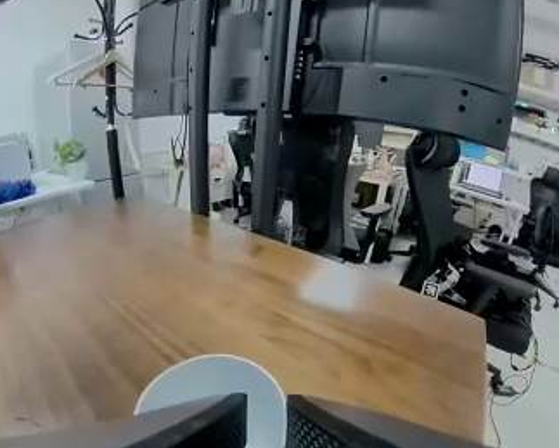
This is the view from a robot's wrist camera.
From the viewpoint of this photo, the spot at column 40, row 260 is 14.6in away.
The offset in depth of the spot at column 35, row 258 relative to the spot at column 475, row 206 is -76.5in.
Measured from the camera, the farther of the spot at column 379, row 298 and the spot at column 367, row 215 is the spot at column 367, row 215.
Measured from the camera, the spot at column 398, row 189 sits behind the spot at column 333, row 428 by 87.4in.
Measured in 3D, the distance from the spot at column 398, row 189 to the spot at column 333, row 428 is 98.2in.
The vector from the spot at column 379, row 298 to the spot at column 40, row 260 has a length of 23.0in.
